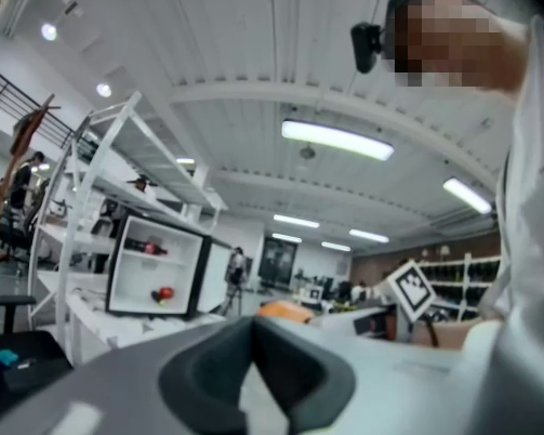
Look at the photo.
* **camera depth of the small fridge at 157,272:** 76.2 cm
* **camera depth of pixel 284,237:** 556.8 cm
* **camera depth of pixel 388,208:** 325.9 cm
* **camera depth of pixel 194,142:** 228.9 cm
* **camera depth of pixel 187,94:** 143.5 cm
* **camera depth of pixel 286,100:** 144.3 cm
